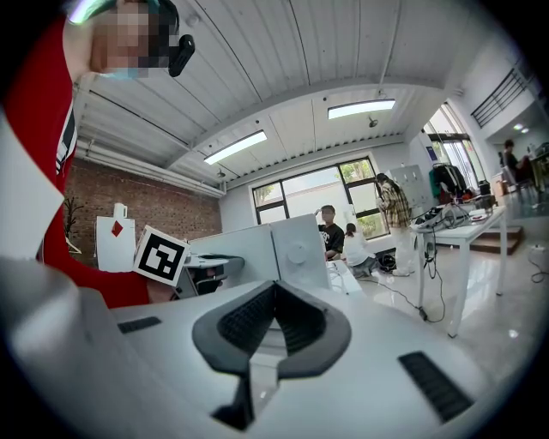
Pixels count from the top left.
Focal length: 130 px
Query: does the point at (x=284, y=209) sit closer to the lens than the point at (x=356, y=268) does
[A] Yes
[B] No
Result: B
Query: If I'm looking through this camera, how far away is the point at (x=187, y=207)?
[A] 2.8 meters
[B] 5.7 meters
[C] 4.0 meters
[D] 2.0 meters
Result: A
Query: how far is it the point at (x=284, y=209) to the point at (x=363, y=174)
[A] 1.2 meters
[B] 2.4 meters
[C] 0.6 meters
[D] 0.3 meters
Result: B
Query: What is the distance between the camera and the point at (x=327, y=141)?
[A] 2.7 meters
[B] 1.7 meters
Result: A
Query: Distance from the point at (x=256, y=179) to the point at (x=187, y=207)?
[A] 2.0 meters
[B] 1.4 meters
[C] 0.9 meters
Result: A
